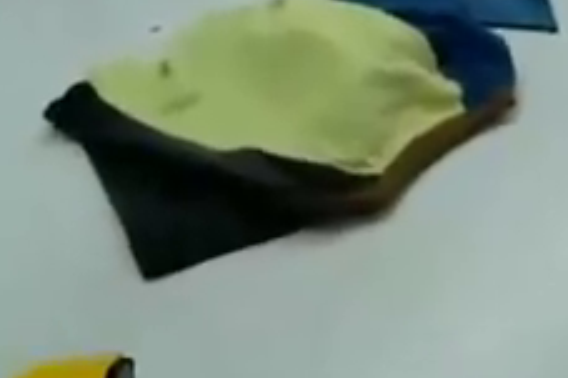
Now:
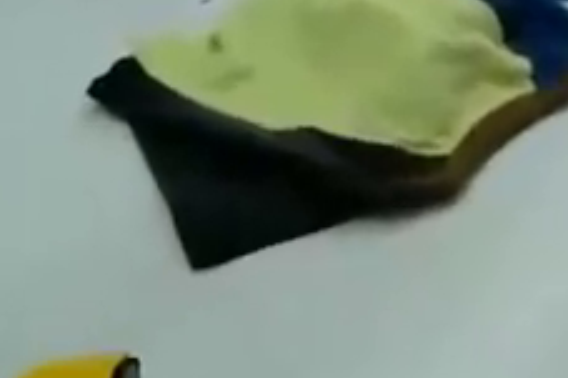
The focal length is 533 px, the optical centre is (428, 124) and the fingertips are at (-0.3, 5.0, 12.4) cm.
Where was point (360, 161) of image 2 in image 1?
[302, 179]
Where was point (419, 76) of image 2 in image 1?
[355, 100]
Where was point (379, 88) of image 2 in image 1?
[317, 111]
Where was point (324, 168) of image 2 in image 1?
[269, 187]
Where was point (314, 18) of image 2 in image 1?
[257, 46]
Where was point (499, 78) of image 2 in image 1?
[429, 102]
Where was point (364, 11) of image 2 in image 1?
[303, 39]
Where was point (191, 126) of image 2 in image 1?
[141, 147]
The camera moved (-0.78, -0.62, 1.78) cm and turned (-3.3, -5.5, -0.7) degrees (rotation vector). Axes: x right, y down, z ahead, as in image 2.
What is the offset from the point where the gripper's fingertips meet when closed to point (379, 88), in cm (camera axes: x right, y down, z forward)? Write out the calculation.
Same point in image 1: (317, 111)
Lens distortion: small
Corrected for the turn = (317, 111) rotated by (3.3, 5.5, 0.7) degrees = (370, 80)
Disparity in x = 370 - 379 = -9 px, too small to triangulate
Estimated depth: about 30.4 cm
Right of the camera = (x - centre x) * depth / focal length = (379 - 428) * 30.4 / 533 = -2.8 cm
Down from the camera = (y - centre y) * depth / focal length = (88 - 124) * 30.4 / 533 = -2.1 cm
From the fingertips = (right, down, depth) - fingertips = (-2.8, -2.1, 30.4) - (-0.3, 5.0, 12.4) = (-2.5, -7.1, 18.0) cm
Would the fingertips close on that exact spot? no
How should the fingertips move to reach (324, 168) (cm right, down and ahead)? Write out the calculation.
Same point in image 1: (269, 187)
Lens distortion: small
Corrected for the turn = (269, 187) rotated by (3.3, 5.5, 0.7) degrees = (323, 153)
Disparity in y = 153 - 168 = -15 px
Pixels from centre = 153 - 124 = 29 px
Depth = (focal length * move down - pixels from centre * move ahead) / disparity = (533 * (-0.62) - 29 * 1.78) / (-15) = (-330.46 - 51.62) / (-15) = -382.08 / (-15) = 25.5 cm
Right of the camera = (x - centre x) * depth / focal length = (324 - 428) * 25.5 / 533 = -5.0 cm
Down from the camera = (y - centre y) * depth / focal length = (168 - 124) * 25.5 / 533 = 2.1 cm
From the fingertips = (right, down, depth) - fingertips = (-5.0, 2.1, 25.5) - (-0.3, 5.0, 12.4) = (-4.7, -2.9, 13.1) cm
Would the fingertips close on that exact spot? no
